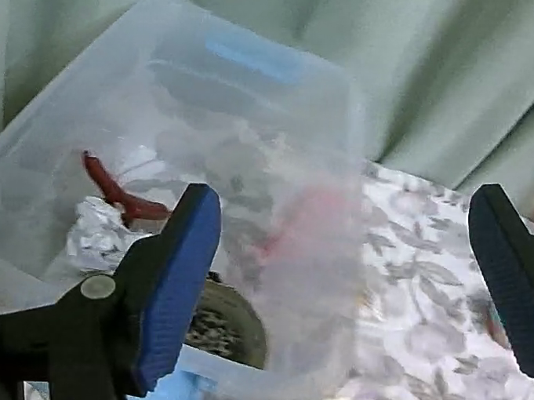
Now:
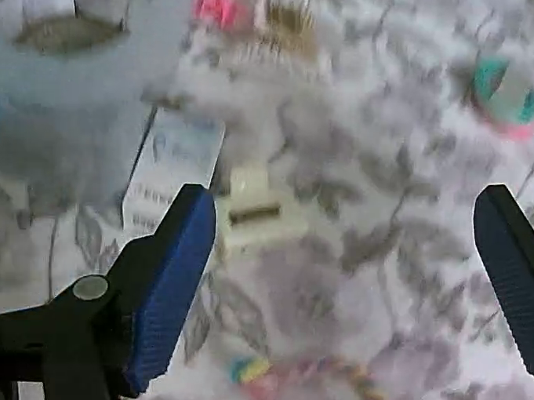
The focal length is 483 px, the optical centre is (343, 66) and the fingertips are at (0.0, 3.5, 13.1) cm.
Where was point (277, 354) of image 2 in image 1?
out of view
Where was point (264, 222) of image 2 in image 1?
out of view
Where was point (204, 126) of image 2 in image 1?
[293, 367]
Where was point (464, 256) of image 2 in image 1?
out of view
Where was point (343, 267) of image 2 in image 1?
out of view
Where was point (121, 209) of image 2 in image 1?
out of view
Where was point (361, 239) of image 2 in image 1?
out of view
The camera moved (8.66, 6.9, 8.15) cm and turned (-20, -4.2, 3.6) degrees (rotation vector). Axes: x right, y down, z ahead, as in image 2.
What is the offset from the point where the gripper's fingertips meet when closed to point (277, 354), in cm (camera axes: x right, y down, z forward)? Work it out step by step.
In image 1: out of view, so can't triangulate
Estimated depth ≈ 24.0 cm
Right of the camera ≈ -3.8 cm
Down from the camera ≈ 16.5 cm
From the fingertips = (right, down, depth) − fingertips = (-3.8, 16.5, 24.0) − (0.0, 3.5, 13.1) = (-3.8, 13.0, 10.9) cm
Between the fingers? no
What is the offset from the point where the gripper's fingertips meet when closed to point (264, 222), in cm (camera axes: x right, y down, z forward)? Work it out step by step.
In image 1: out of view, so can't triangulate
Estimated depth ≈ 26.6 cm
Right of the camera ≈ -4.6 cm
Down from the camera ≈ 9.0 cm
From the fingertips = (right, down, depth) − fingertips = (-4.6, 9.0, 26.6) − (0.0, 3.5, 13.1) = (-4.6, 5.5, 13.5) cm
Between the fingers? no
